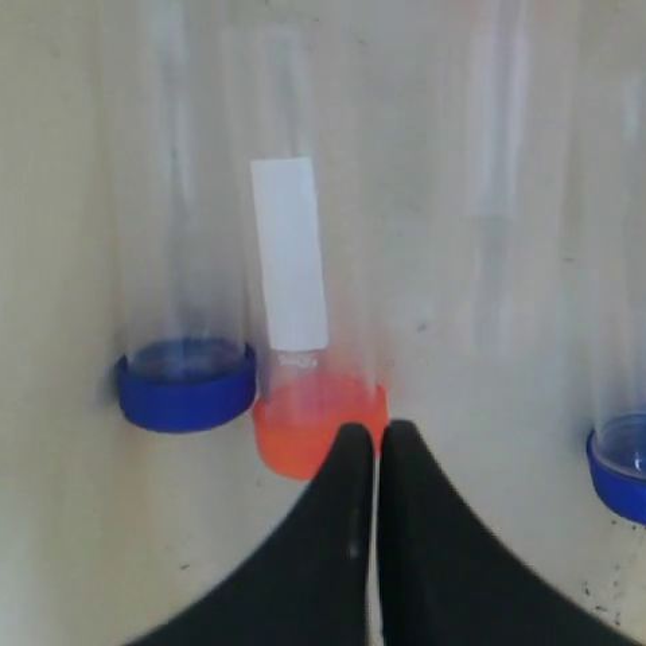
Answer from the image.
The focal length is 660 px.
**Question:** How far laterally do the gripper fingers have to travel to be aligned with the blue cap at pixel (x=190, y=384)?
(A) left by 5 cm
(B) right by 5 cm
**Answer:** A

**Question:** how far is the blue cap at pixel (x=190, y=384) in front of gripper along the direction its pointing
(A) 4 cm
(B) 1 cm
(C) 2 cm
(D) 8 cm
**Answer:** A

